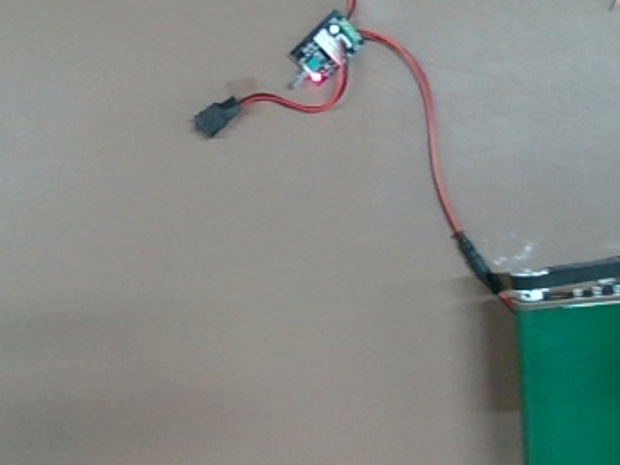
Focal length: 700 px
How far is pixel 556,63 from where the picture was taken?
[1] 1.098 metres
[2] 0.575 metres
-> [2] 0.575 metres
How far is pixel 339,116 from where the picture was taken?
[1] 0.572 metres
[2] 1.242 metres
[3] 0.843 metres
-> [1] 0.572 metres
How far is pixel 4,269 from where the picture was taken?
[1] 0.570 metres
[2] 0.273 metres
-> [1] 0.570 metres
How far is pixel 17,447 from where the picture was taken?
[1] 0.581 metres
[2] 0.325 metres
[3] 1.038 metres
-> [1] 0.581 metres
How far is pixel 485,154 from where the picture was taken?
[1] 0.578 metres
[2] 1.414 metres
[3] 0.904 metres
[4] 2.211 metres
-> [1] 0.578 metres
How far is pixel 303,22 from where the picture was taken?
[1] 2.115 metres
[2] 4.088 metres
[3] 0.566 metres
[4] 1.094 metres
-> [3] 0.566 metres
